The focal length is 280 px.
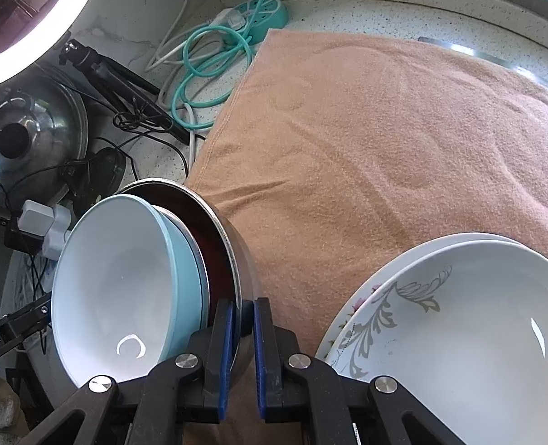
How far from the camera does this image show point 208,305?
0.12m

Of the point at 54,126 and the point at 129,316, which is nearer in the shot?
the point at 129,316

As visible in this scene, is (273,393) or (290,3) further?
(290,3)

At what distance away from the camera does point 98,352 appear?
12.7 centimetres

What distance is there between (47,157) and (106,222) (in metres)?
0.41

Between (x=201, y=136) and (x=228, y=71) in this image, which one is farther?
(x=228, y=71)

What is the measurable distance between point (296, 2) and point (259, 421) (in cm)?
56.8

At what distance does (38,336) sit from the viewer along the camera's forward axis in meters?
0.36

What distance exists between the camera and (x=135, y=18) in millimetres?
322

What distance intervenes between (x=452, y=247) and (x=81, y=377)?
207 millimetres

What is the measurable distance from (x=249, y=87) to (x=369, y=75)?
126 millimetres

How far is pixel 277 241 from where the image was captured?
21.9 cm

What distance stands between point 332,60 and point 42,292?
0.56m

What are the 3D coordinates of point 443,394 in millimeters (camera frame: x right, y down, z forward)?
(111, 104, 127)

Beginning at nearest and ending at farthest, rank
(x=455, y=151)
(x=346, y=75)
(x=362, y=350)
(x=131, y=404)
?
1. (x=131, y=404)
2. (x=362, y=350)
3. (x=455, y=151)
4. (x=346, y=75)

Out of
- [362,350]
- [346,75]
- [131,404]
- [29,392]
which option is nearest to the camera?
[131,404]

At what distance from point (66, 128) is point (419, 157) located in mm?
555

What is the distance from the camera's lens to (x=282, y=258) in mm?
213

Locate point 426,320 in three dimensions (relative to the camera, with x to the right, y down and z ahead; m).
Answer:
(0.090, 0.055, 0.139)

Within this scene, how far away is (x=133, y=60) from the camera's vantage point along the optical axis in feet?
1.17

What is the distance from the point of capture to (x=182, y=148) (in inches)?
13.47

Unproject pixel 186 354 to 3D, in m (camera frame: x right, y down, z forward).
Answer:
(-0.026, 0.041, 0.077)

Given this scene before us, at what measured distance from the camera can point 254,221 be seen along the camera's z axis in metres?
0.23
